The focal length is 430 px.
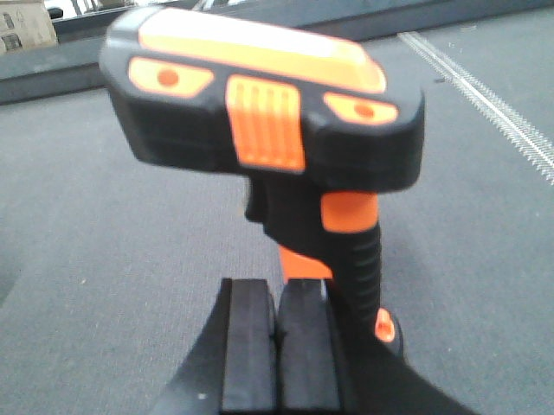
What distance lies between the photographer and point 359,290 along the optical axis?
0.19 meters

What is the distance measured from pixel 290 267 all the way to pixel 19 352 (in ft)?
0.69

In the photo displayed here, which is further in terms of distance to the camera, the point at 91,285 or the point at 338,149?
the point at 91,285

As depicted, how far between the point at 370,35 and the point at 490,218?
46.7 cm

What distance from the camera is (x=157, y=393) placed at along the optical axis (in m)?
0.24

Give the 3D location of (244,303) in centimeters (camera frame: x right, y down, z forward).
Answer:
(-0.7, 2.5, 9.9)

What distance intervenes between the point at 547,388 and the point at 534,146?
236 mm

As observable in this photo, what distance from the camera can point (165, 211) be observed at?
15.25 inches

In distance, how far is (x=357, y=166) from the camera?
0.13 m

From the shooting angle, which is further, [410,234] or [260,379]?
[410,234]

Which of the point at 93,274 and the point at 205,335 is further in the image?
the point at 93,274

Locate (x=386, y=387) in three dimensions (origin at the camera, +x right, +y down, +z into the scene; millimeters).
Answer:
(19, 33, 74)

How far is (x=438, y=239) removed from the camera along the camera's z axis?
304mm

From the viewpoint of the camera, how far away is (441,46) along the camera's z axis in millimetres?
619

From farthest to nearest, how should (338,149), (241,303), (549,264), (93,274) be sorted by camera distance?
(93,274), (549,264), (338,149), (241,303)

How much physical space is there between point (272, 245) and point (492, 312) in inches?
5.99

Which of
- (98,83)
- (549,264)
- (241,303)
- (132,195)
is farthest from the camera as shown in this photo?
(98,83)

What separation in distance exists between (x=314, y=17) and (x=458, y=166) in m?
0.41

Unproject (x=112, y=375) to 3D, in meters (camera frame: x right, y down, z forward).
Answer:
(-0.096, 0.107, 0.255)

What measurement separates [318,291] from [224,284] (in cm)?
2.4

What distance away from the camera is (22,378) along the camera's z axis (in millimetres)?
264

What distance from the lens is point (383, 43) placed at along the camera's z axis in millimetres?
670

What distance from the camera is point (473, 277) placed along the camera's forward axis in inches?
10.75
